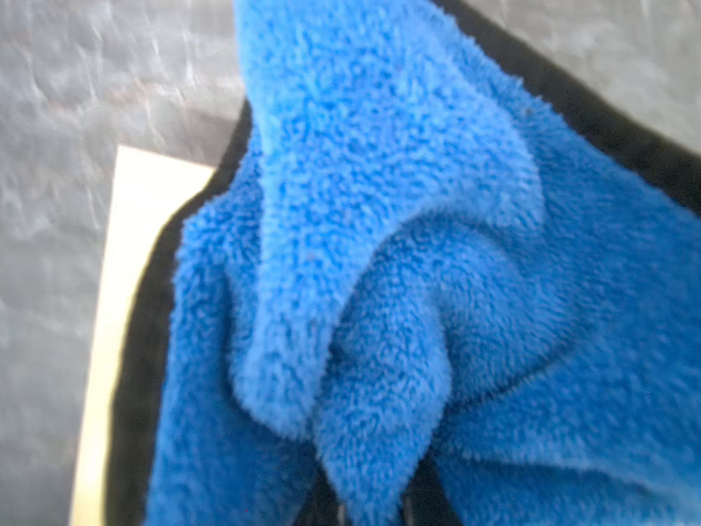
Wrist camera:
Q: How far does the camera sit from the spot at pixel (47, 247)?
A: Looks like 12.3 centimetres.
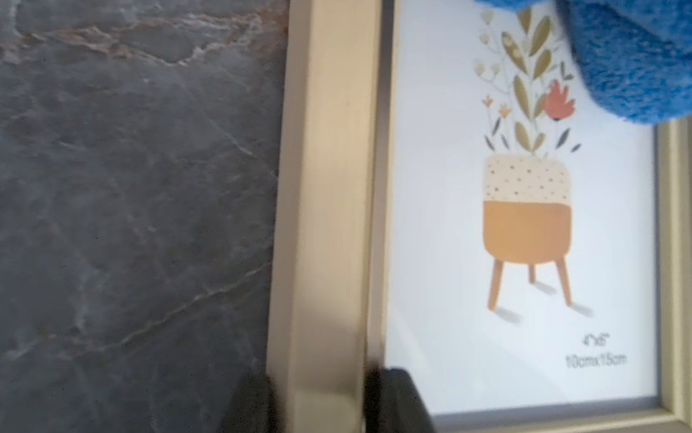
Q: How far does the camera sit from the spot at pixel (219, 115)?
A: Looks like 9.8 centimetres.
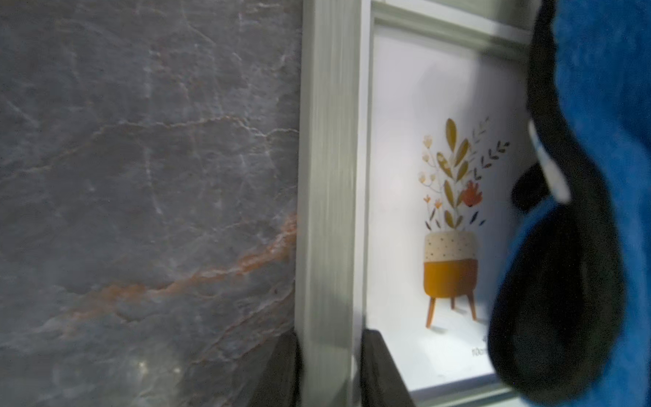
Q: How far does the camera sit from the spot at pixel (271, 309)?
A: Looks like 9.6 centimetres.
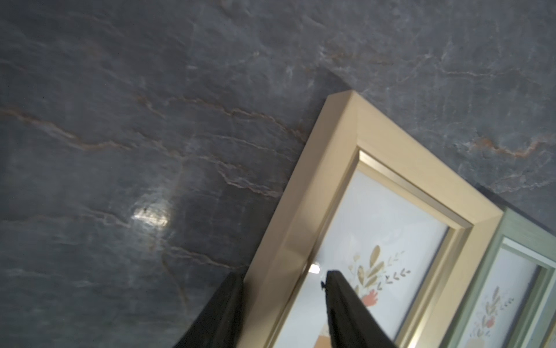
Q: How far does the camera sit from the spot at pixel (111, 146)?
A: Looks like 7.7 centimetres.
